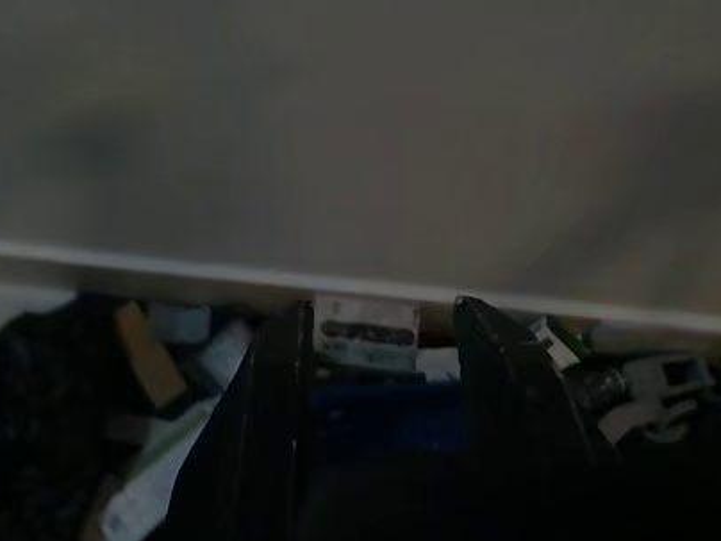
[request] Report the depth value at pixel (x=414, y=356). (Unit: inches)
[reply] About 31.5 inches
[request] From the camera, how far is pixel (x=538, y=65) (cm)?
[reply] About 46.1 centimeters
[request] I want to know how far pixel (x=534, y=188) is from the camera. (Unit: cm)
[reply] About 58.1 centimeters
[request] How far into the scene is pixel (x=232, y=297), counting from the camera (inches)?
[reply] About 31.9 inches
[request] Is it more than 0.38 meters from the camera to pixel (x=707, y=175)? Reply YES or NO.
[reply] YES
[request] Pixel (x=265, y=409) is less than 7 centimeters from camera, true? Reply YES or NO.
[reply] NO
